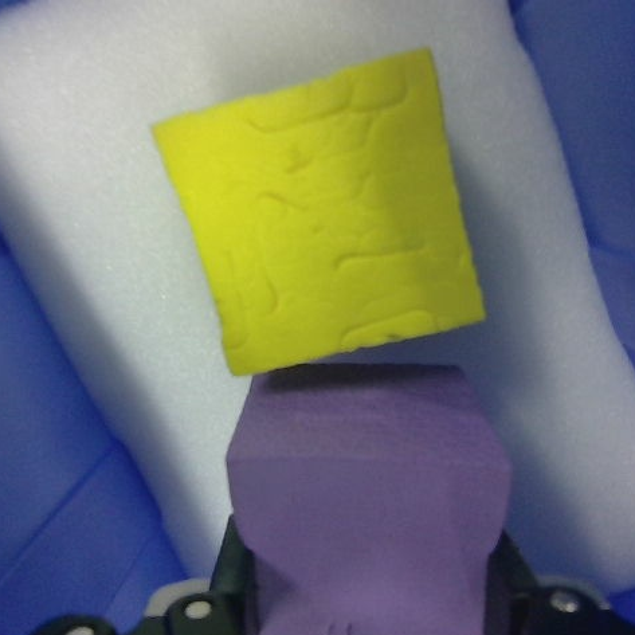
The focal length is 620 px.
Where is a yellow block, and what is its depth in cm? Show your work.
Position in the image: (316, 187)
Edges: (290, 87), (360, 347)
Apparent size = √((360 - 290)² + (347 - 87)²) = 269 px
Real size ≈ 5.9 cm
Distance = focal length × real size / apparent size = 620 × 5.9 / 269 = 13.6 cm
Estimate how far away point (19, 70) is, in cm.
19.4
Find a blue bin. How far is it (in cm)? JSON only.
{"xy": [20, 516], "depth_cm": 16.5}
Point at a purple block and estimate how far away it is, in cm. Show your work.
Position in the image: (369, 470)
Edges: (234, 504), (506, 504)
Apparent size = 506 - 234 = 272 px
Real size ≈ 5.5 cm
Distance = focal length × real size / apparent size = 620 × 5.5 / 272 = 12.5 cm
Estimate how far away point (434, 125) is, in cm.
13.3
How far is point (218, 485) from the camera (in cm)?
22.0
